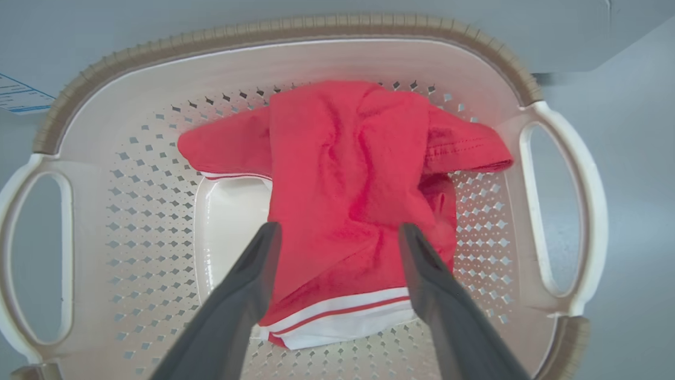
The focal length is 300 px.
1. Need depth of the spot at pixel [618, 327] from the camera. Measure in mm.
338 mm
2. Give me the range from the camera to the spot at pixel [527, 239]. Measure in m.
0.172 m
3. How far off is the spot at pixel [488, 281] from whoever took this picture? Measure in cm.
20.7 cm
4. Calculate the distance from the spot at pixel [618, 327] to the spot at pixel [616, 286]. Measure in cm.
5.2 cm
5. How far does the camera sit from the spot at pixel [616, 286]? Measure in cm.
34.2 cm
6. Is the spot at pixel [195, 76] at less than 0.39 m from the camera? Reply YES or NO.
YES
